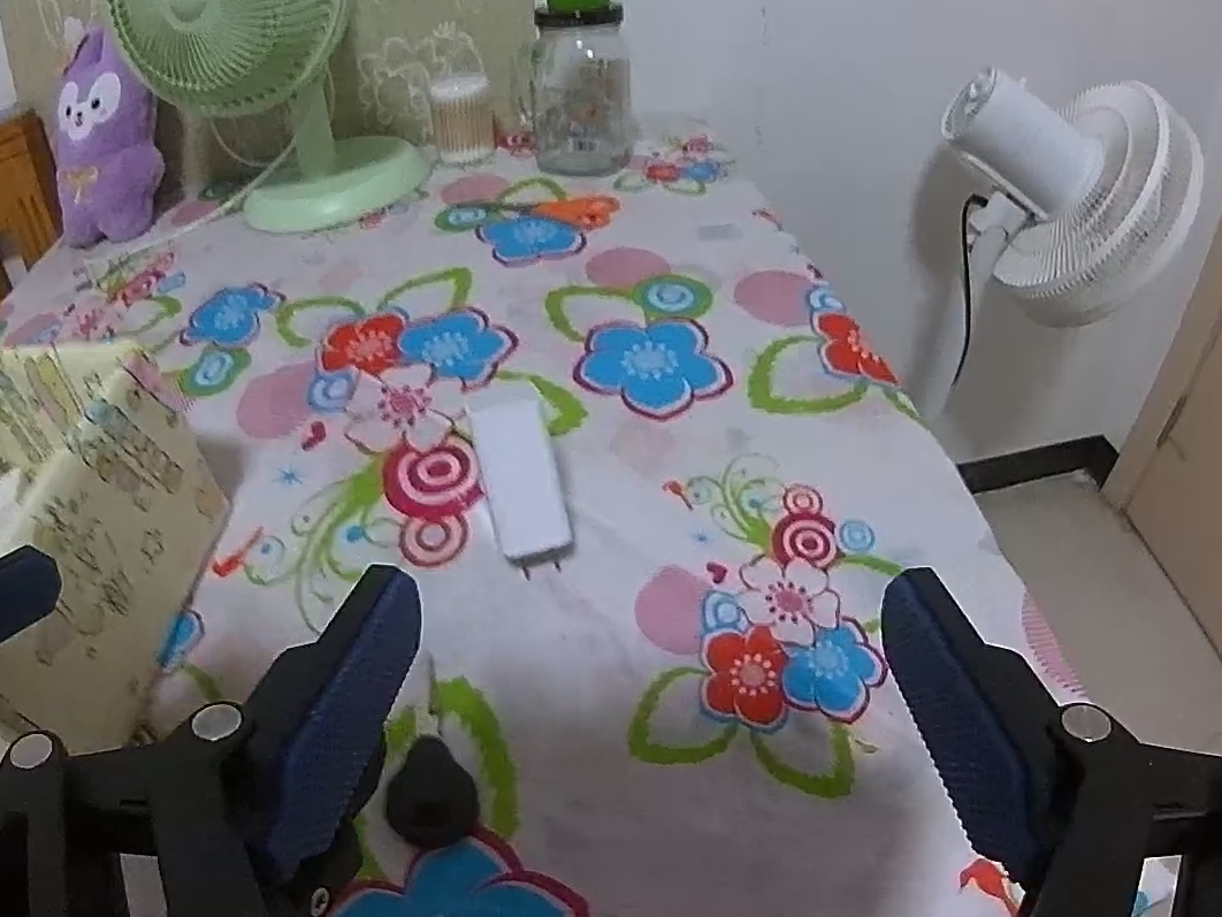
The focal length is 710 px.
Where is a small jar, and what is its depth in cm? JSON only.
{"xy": [581, 54], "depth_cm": 51.0}
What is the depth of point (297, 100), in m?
0.50
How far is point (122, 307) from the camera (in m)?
0.44
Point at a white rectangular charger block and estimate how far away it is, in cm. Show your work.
Pixel: (517, 465)
Edge pixels: (481, 479), (554, 462)
Apparent span = √((554 − 481)² + (479 − 462)²) = 75 px
Physical span ≈ 2.7 cm
Distance from the camera = focal length × physical span ÷ apparent span = 710 × 2.7 ÷ 75 = 25.6 cm
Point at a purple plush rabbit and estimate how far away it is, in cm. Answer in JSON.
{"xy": [108, 163], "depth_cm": 49.1}
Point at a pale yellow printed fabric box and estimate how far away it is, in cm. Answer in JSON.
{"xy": [121, 502], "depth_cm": 20.5}
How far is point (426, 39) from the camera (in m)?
0.60
